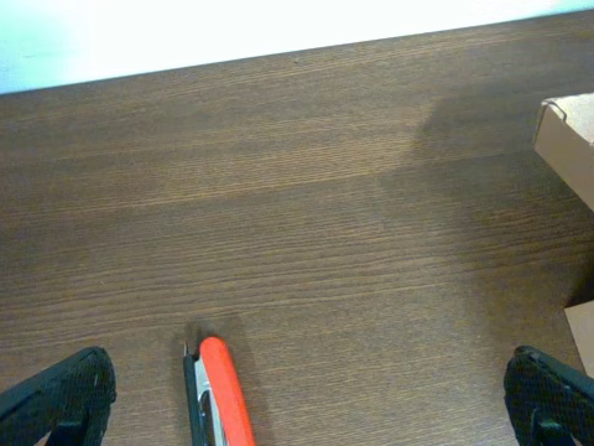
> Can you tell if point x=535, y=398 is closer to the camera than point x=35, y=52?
Yes
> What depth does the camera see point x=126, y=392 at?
12.0 inches
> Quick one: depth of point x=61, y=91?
16.4 inches
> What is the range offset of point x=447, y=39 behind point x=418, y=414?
4.7 inches
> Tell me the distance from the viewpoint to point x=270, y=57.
16.1 inches
